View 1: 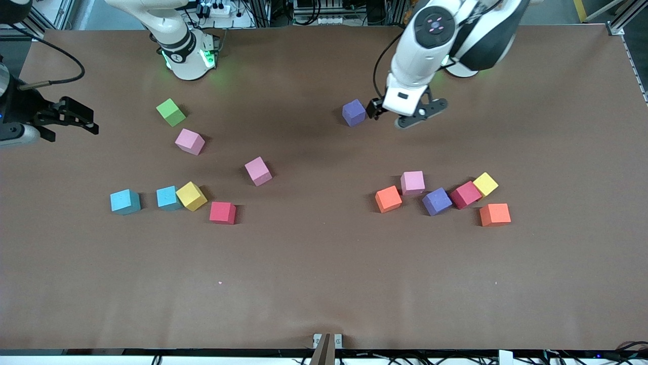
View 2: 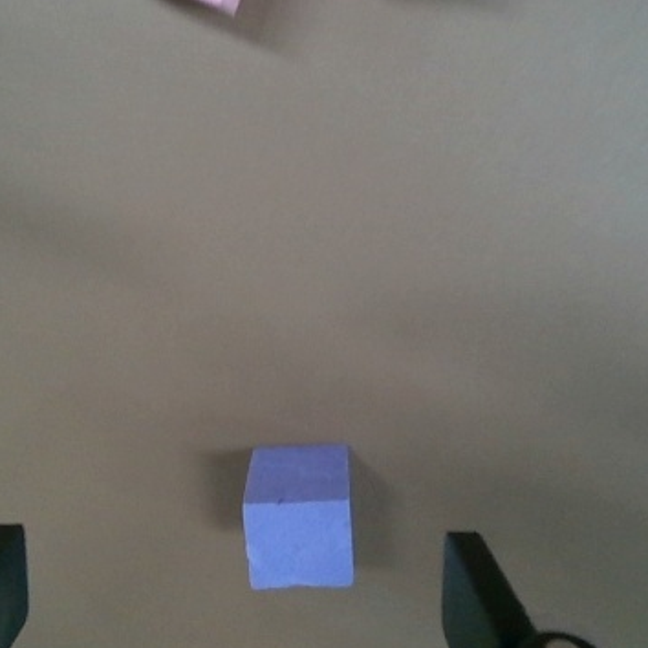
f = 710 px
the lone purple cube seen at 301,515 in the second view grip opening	0.06 m.
